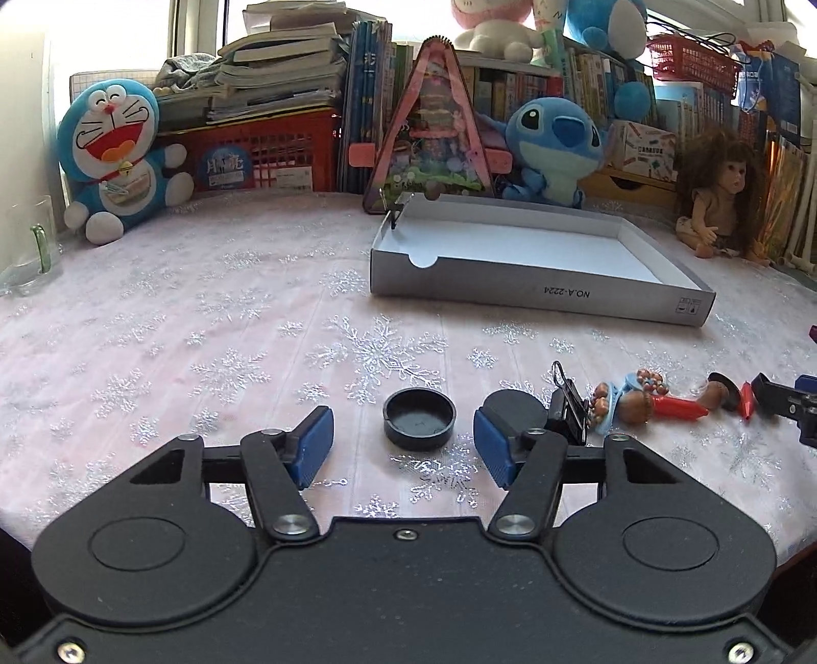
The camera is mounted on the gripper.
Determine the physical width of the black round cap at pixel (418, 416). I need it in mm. approx. 34 millimetres
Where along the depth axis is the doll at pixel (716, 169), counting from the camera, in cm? approx. 44.5 centimetres
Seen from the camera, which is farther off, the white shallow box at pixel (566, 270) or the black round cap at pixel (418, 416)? the white shallow box
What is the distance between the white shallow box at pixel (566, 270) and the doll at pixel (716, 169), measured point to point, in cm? approx. 49.7 centimetres
